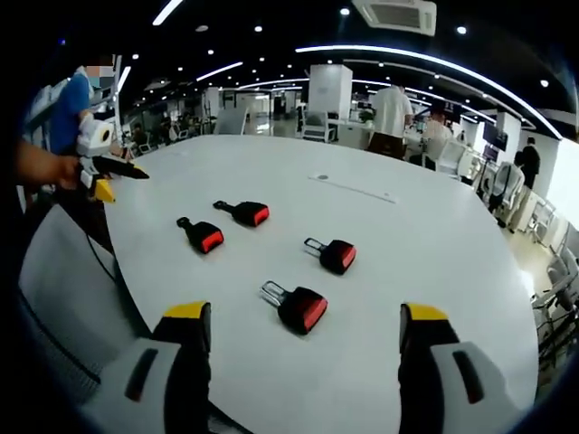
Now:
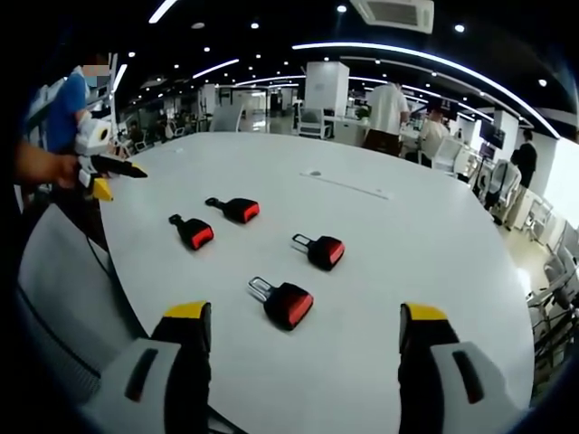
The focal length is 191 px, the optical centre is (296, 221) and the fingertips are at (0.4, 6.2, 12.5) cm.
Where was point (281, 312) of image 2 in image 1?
[296, 316]
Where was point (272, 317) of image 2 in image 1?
[286, 322]
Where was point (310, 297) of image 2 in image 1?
[325, 302]
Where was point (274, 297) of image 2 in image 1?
[288, 302]
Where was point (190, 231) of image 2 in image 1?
[199, 234]
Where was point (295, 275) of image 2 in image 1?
[307, 279]
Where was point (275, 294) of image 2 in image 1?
[289, 298]
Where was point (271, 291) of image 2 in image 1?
[285, 295]
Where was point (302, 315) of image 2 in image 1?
[316, 319]
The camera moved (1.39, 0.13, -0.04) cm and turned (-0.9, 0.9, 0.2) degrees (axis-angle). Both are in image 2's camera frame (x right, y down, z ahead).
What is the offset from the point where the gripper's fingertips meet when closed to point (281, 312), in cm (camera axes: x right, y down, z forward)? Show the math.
Same point in image 1: (296, 316)
Lens distortion: too large to triangulate
Estimated depth ≈ 20.1 cm
Right of the camera ≈ -1.7 cm
Down from the camera ≈ 10.4 cm
From the fingertips = (right, down, depth) - fingertips = (-1.7, 10.4, 20.1) - (0.4, 6.2, 12.5) = (-2.1, 4.2, 7.6) cm
Is that point where the fingertips would close? no
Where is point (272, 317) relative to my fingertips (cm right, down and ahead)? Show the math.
Same point in image 1: (286, 322)
Lens distortion: too large to triangulate
Estimated depth ≈ 21.0 cm
Right of the camera ≈ -2.9 cm
Down from the camera ≈ 11.7 cm
From the fingertips = (right, down, depth) - fingertips = (-2.9, 11.7, 21.0) - (0.4, 6.2, 12.5) = (-3.3, 5.5, 8.5) cm
Is that point where the fingertips would close? no
